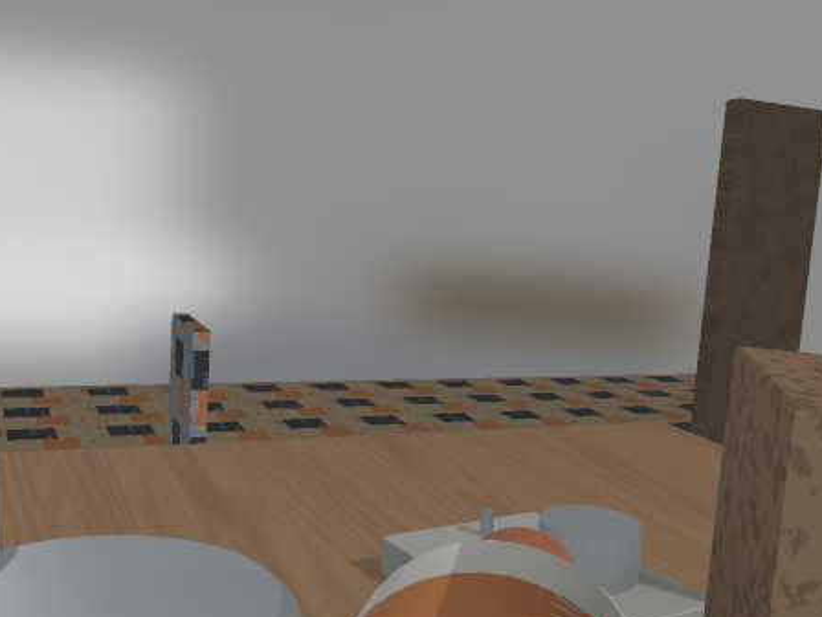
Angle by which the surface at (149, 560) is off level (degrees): 0
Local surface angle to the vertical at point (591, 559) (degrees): 0
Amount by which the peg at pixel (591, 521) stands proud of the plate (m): 0.017
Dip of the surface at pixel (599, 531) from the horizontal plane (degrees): 1
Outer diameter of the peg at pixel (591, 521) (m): 0.032
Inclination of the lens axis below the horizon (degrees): 7
